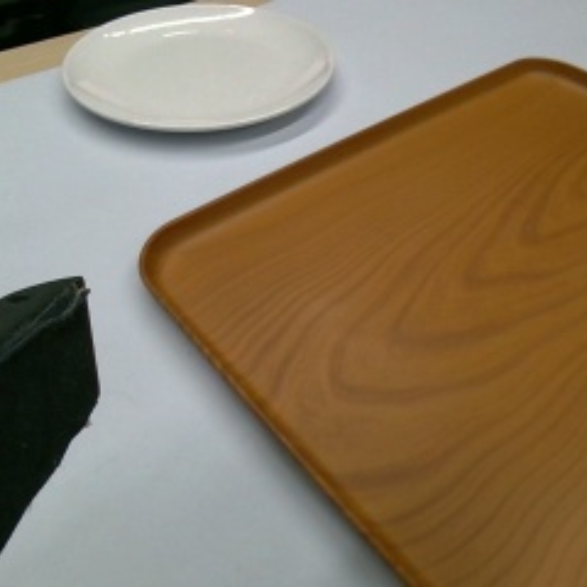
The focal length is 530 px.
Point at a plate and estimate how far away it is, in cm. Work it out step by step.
Position in the image: (196, 64)
Edges: (62, 67), (333, 67)
Apparent size = 333 − 62 = 271 px
Actual size ≈ 19.7 cm
Depth = focal length × actual size ÷ apparent size = 530 × 19.7 ÷ 271 = 38.5 cm
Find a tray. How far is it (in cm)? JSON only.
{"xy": [485, 280], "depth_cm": 27.2}
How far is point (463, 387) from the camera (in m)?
0.230
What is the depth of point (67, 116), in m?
0.366
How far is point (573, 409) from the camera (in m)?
0.225
